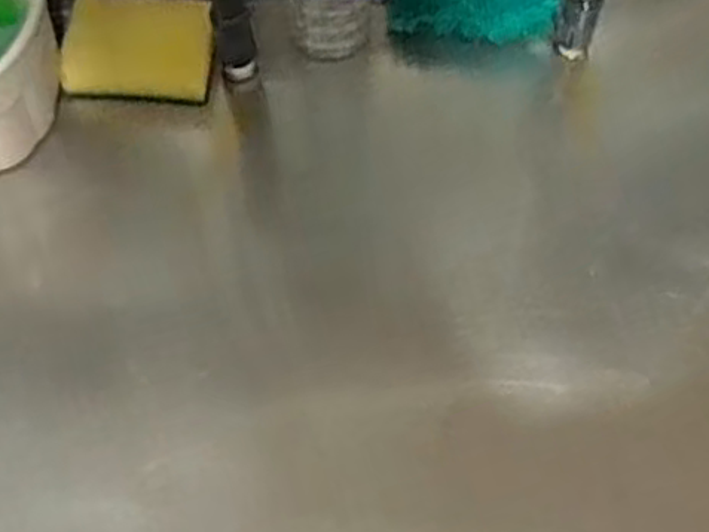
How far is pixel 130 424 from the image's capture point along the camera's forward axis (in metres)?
0.54

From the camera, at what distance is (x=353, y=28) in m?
0.66

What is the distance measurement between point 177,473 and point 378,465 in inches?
4.71

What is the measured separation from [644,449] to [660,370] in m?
0.06

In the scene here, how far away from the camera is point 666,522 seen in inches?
19.69

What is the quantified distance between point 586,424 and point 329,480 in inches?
6.30

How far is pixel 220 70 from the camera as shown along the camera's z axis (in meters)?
0.67

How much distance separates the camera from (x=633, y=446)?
1.716 feet

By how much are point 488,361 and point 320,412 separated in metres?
0.11

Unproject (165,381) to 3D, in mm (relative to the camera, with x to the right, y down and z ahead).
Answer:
(-115, 72, 550)

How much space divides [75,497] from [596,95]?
46.3 cm

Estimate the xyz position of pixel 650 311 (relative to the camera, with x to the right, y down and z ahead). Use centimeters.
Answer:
(19.3, 3.0, 56.9)

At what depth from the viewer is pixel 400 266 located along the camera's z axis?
60.9cm

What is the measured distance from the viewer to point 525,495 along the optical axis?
50.6cm

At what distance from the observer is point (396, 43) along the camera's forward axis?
0.69 m

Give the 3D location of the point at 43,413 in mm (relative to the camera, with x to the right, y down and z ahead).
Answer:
(-184, 89, 533)

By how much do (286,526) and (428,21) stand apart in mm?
383

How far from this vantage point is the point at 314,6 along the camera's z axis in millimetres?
650
